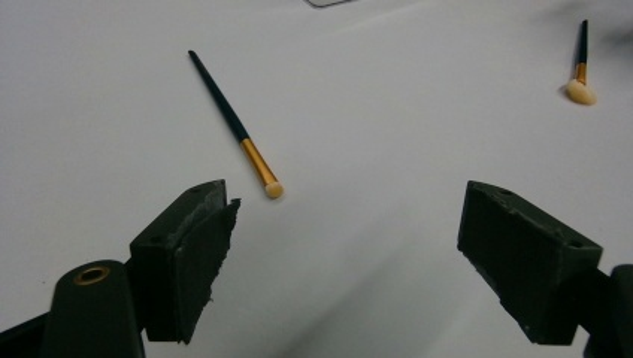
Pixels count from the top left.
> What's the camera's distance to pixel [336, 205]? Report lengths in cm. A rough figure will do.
18 cm
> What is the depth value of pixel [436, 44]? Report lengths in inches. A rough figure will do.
12 in
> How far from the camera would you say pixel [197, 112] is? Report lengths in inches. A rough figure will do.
8 in
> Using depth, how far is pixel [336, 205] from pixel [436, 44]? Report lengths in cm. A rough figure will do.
21 cm
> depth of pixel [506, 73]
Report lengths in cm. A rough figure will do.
28 cm
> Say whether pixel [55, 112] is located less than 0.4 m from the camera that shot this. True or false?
true
